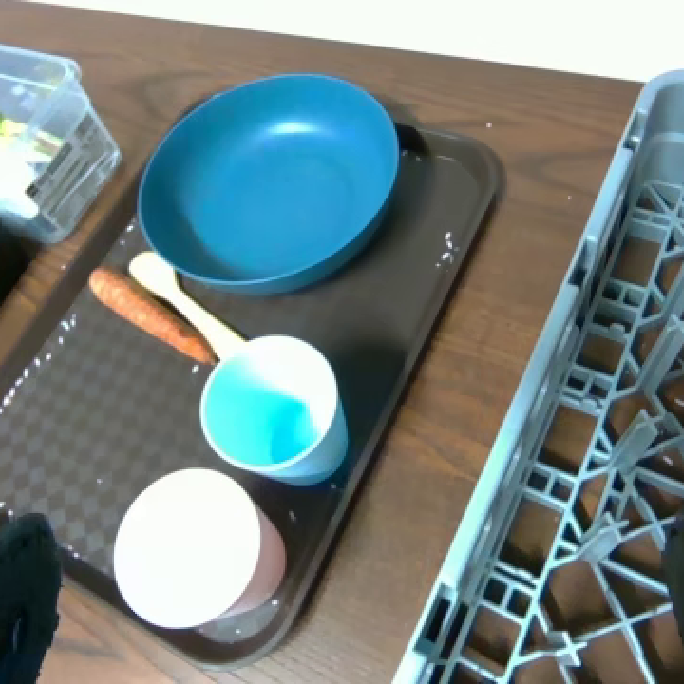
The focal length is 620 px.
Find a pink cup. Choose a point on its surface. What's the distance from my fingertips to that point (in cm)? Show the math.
Where the fingertips would meet: at (348, 565), depth ≈ 9.5 cm
Pink cup: at (196, 542), depth ≈ 31.0 cm
Ahead = object depth - fingertip depth = 31.0 - 9.5 = 21.5 cm
Right of the fingertips ≈ -7.7 cm
Down from the fingertips ≈ 6.8 cm
Total distance = √(ahead² + right² + down²) = √(21.5² + (-7.7)² + 6.8²) = 23.8 cm
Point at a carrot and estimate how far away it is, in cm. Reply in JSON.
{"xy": [120, 293], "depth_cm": 46.4}
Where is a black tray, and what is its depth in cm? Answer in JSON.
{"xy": [78, 428], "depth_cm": 45.0}
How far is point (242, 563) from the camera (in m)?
0.301
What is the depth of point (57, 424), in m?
0.455
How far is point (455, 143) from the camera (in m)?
0.485
